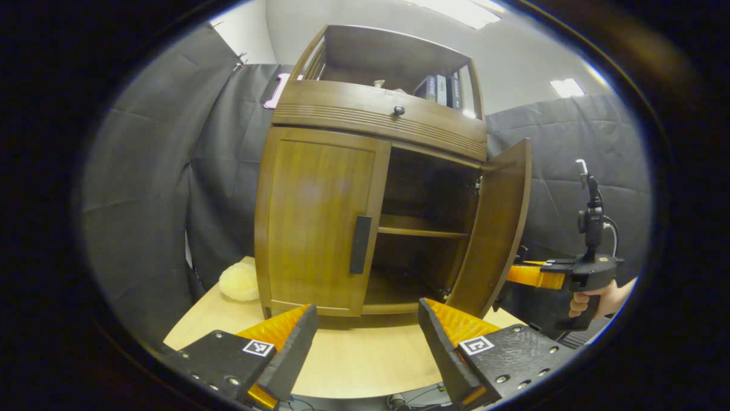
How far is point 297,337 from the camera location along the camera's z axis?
0.08 metres

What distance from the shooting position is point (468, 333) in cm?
7.1

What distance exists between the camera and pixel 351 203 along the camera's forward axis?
338mm

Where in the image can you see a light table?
(360, 362)

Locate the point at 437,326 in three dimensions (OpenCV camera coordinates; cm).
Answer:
(4.2, 8.0, 8.5)

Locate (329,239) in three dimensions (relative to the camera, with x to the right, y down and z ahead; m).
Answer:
(-0.064, 0.071, 0.338)

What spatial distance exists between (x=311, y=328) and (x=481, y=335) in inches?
4.29

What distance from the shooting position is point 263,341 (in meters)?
0.07

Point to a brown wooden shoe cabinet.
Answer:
[342,117]

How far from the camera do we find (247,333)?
68mm

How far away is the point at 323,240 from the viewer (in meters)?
0.34

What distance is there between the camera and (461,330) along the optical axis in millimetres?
76

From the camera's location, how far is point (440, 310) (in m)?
0.10
